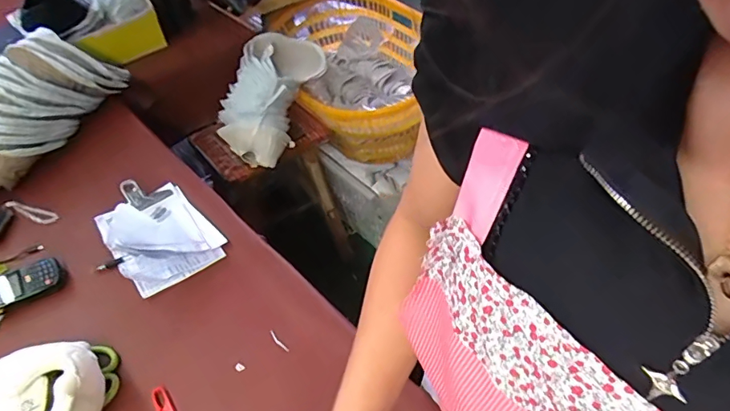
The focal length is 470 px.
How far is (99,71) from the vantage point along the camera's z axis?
3.348 feet

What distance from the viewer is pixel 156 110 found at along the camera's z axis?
3.873 ft

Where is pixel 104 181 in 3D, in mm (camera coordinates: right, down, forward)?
(-577, -50, 1039)

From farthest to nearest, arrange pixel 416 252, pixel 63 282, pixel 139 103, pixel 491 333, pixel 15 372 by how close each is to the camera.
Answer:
pixel 139 103 > pixel 63 282 > pixel 15 372 > pixel 416 252 > pixel 491 333

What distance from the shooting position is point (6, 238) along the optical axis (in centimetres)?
84.8

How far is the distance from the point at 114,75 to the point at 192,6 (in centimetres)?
29.6

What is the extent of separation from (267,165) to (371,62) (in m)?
0.576

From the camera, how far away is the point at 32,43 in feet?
3.085

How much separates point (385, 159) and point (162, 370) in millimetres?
951

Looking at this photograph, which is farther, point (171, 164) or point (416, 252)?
point (171, 164)

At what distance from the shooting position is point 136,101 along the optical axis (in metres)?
1.106

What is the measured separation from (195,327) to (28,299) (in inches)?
10.90

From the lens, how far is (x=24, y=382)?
55.5cm

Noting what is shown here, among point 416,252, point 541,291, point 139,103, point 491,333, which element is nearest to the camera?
point 541,291

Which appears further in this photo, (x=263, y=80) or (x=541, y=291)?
(x=263, y=80)

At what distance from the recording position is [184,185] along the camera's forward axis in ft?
3.625

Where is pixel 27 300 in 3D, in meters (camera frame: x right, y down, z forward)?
(-0.533, 0.151, 0.726)

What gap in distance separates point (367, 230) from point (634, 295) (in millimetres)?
1397

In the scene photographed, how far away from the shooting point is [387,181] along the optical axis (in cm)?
145.3

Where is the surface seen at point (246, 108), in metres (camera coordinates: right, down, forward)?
(-0.294, -0.237, 1.179)

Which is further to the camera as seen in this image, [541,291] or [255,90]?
[255,90]

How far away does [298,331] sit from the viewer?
27.28 inches

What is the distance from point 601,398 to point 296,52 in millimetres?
1201
